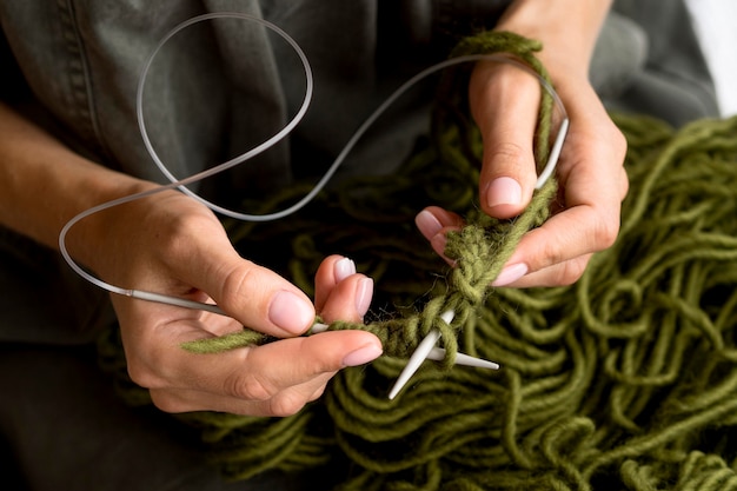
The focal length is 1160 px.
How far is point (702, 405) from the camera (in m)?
0.49
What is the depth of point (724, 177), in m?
0.56
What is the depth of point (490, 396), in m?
0.50
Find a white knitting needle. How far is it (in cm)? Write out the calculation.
Location: (432, 352)
Opposite edges: (312, 326), (498, 366)
Size in pixels = sqrt((498 - 312)^2 + (366 - 326)^2) = 190 px
True size ≈ 7.0 cm
Distance = focal length * true size / size in pixels = 1160 * 7.0 / 190 = 42.7 cm
